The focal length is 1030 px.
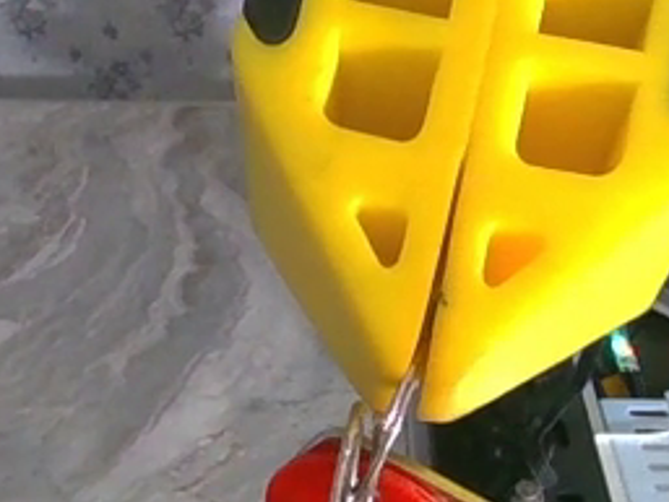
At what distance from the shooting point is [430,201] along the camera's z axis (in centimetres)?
9.7

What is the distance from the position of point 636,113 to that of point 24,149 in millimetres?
583

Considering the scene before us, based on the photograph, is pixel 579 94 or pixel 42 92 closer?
pixel 579 94

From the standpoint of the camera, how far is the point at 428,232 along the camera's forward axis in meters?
0.096

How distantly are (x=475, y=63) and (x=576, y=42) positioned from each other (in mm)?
10

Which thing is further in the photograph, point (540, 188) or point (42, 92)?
point (42, 92)

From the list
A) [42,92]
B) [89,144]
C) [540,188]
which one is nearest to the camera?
[540,188]

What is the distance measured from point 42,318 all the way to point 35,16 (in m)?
0.310

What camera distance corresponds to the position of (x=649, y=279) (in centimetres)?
10.7

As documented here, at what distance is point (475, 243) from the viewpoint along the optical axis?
0.315ft

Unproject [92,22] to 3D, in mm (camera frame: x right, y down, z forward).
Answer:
(-177, -168, 735)

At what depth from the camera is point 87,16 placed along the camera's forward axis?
0.733 meters

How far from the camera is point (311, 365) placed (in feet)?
1.611

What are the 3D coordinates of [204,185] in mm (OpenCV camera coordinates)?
(-78, -39, 607)

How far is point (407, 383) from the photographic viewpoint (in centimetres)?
9.7

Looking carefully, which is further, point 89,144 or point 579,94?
point 89,144

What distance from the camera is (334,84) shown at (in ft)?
0.340

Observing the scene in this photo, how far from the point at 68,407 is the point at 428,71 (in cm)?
39.7

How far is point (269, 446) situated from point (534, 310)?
0.369 metres

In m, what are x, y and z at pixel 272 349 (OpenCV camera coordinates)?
(-0.031, 0.047, 0.498)

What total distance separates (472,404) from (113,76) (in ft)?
2.302

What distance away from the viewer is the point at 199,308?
521 mm

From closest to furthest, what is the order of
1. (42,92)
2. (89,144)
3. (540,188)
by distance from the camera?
(540,188), (89,144), (42,92)
